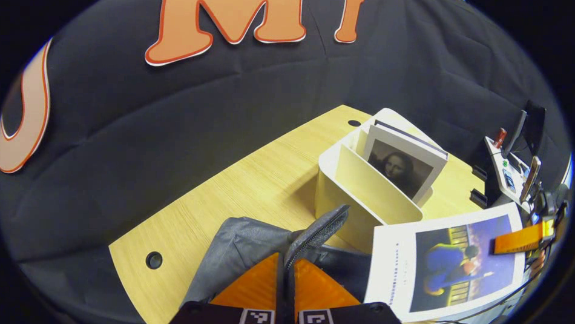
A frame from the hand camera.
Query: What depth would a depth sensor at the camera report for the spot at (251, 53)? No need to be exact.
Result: roughly 39 centimeters
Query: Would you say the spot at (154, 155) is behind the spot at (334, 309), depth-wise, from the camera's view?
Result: yes
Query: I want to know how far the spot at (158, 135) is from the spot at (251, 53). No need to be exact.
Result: roughly 30 centimeters
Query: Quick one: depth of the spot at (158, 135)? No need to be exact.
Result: roughly 35 centimeters
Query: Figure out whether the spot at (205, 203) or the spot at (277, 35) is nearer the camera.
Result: the spot at (277, 35)
